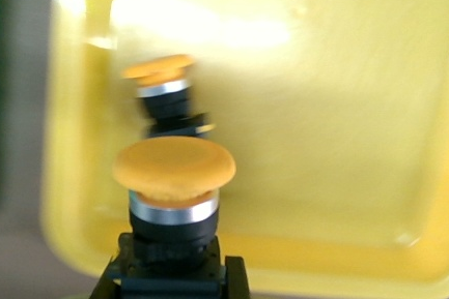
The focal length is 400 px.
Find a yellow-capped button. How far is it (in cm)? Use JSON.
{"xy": [174, 172], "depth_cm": 12.8}
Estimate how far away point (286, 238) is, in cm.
26.6
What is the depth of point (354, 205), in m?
0.263
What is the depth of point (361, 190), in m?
0.261
